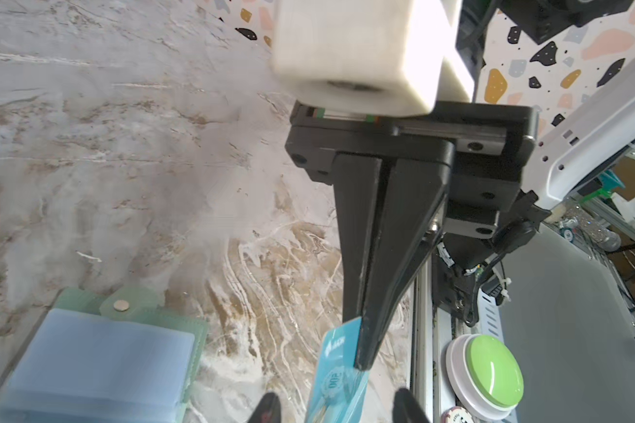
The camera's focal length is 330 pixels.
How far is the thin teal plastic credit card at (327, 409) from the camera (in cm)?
11.6
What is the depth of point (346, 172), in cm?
13.4
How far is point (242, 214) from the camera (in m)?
0.36
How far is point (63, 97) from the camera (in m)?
0.34
